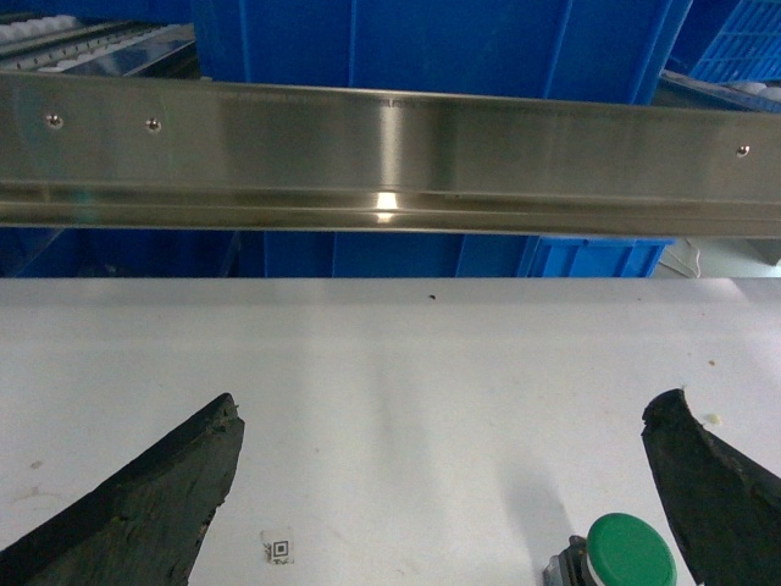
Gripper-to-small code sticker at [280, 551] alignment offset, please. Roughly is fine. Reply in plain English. The gripper is lined up with the small code sticker at [280, 551] once it moves 0.07 meters left and 0.18 meters down.
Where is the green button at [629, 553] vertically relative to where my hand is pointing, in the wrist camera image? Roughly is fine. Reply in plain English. On the wrist cam picture, the green button at [629, 553] is away from where the fingers aim, vertically, by 0.13 meters down.
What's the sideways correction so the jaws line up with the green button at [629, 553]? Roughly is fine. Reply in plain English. With respect to the gripper tips, the lateral displacement of the green button at [629, 553] is 0.09 meters right.
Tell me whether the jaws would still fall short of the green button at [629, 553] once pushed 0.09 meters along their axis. nope
